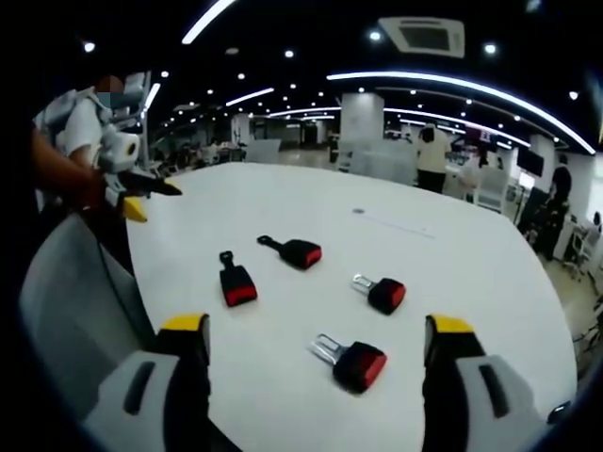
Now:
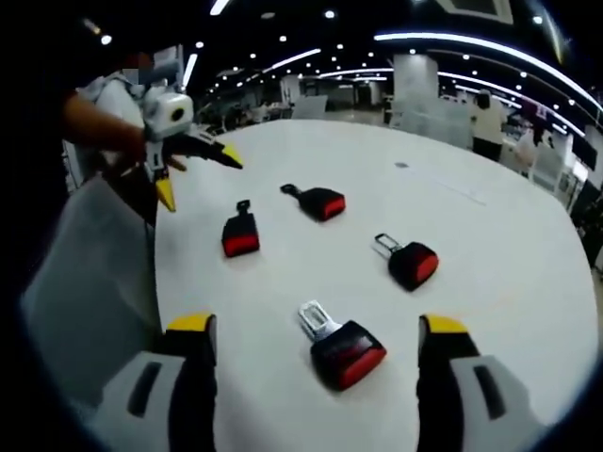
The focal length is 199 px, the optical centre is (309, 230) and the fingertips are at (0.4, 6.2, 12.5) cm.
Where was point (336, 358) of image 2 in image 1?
[354, 368]
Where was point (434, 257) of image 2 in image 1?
[402, 287]
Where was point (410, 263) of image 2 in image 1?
[385, 294]
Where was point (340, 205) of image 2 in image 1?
[318, 255]
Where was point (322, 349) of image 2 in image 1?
[344, 365]
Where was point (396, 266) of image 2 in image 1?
[374, 298]
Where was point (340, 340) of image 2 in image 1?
[354, 356]
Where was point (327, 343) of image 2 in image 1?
[345, 360]
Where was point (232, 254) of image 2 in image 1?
[233, 304]
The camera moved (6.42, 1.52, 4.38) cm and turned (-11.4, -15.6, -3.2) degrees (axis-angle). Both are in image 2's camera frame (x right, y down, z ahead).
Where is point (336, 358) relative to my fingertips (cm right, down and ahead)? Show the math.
Match in image 1: (354, 368)
Lens distortion: too large to triangulate
Estimated depth ≈ 12.2 cm
Right of the camera ≈ 2.0 cm
Down from the camera ≈ 9.3 cm
From the fingertips = (right, down, depth) - fingertips = (2.0, 9.3, 12.2) - (0.4, 6.2, 12.5) = (1.6, 3.1, -0.3) cm
If I closed now, would that point be between the fingertips? no
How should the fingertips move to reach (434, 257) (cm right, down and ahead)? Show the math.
Match in image 1: (402, 287)
Lens distortion: too large to triangulate
Estimated depth ≈ 18.8 cm
Right of the camera ≈ 13.9 cm
Down from the camera ≈ 3.0 cm
From the fingertips = (right, down, depth) - fingertips = (13.9, 3.0, 18.8) - (0.4, 6.2, 12.5) = (13.5, -3.2, 6.3) cm
If I closed now, would that point be between the fingertips? no
